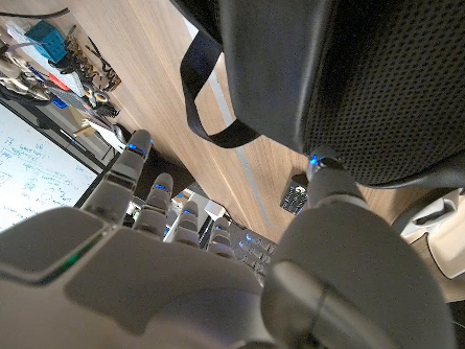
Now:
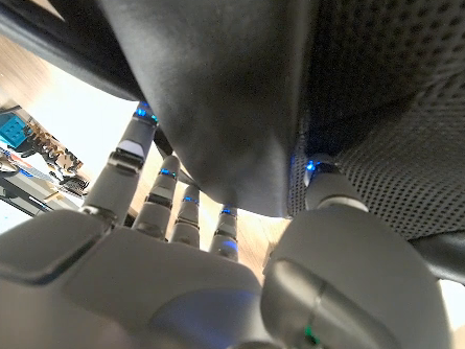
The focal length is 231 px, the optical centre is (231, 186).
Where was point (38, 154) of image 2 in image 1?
[75, 73]
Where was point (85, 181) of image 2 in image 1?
[116, 109]
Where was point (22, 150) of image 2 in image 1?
[62, 66]
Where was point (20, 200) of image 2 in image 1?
[52, 131]
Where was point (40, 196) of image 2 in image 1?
[69, 131]
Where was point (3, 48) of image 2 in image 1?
out of view
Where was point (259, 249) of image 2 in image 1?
[281, 174]
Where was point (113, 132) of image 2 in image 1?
[157, 33]
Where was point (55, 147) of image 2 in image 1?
[91, 67]
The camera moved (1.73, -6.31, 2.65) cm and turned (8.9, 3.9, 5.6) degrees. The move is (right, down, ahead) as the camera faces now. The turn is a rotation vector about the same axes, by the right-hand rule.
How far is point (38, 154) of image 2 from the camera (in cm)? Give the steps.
Match in image 1: (75, 73)
Lens distortion: small, but non-square pixels can throw off triangulation
Depth by eye ≈ 62.0 cm
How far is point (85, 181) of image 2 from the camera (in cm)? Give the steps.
Match in image 1: (116, 109)
Lens distortion: small, but non-square pixels can throw off triangulation
Depth by eye ≈ 76.9 cm
